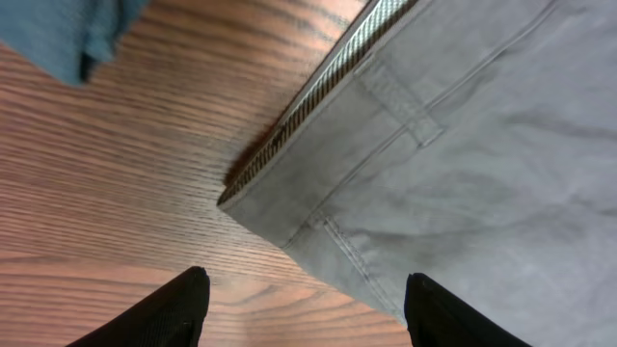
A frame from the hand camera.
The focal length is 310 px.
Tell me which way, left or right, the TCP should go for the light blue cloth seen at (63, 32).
Easy: left.
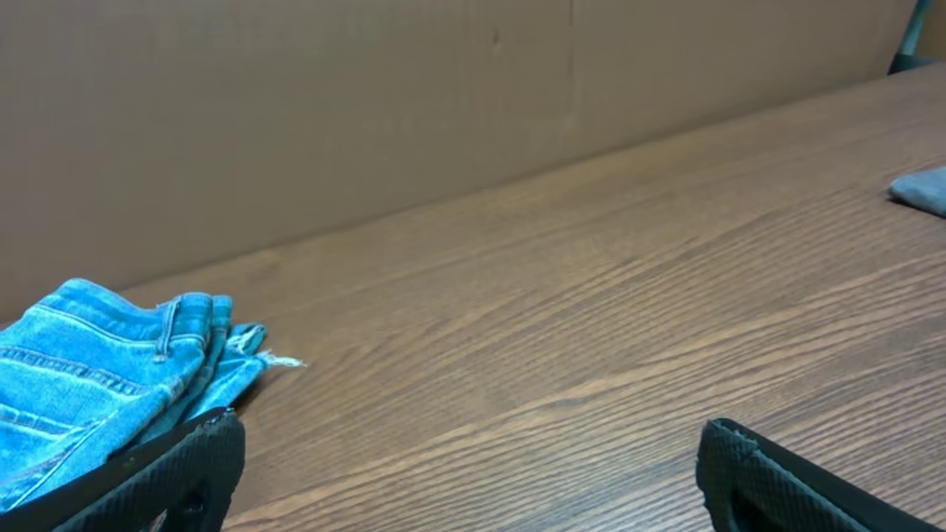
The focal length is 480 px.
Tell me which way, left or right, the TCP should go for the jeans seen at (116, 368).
Easy: left.
